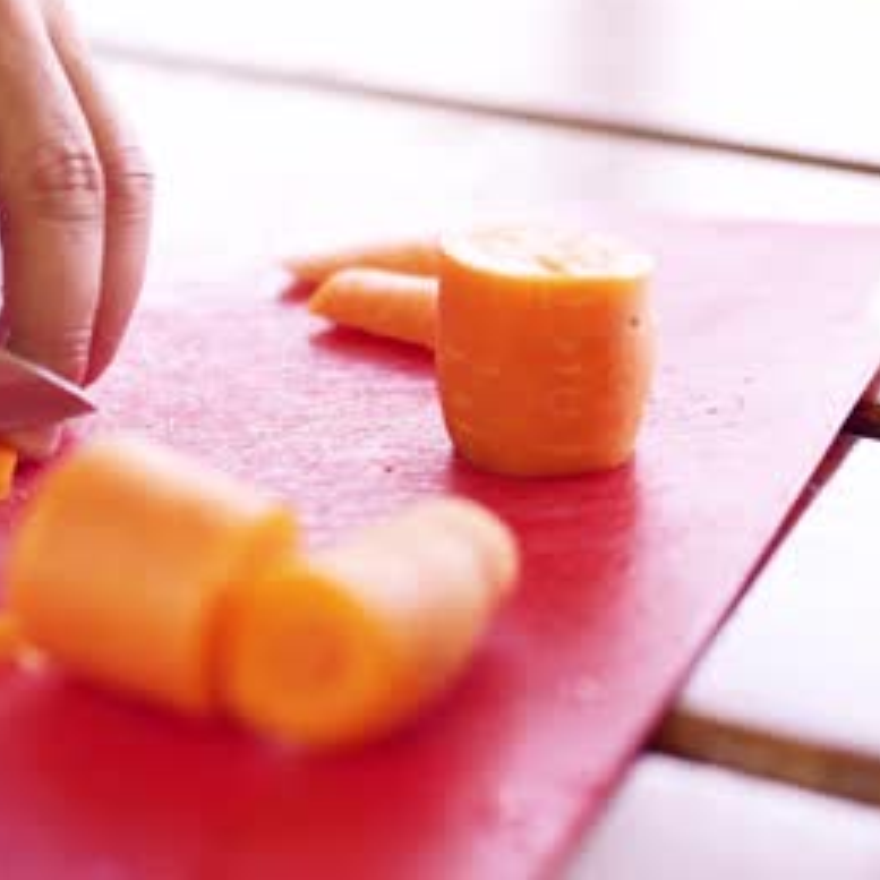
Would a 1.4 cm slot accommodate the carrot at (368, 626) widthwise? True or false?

False.

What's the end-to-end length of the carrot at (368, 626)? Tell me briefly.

Estimated 5.6 cm.

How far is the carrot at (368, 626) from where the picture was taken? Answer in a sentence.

The camera is 68.5 cm from the carrot at (368, 626).

